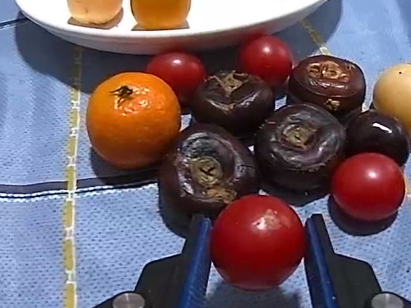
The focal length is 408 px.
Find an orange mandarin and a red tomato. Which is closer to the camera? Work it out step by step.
Orange mandarin: at (133, 120), depth ~ 16.6 cm
Red tomato: at (258, 251), depth ~ 10.9 cm
Depths: 10.9 < 16.6
Closer to the camera: red tomato
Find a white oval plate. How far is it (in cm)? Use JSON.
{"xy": [315, 2], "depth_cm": 22.7}
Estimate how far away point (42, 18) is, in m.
0.207
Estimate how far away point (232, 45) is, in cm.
22.3
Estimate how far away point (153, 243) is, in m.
0.161
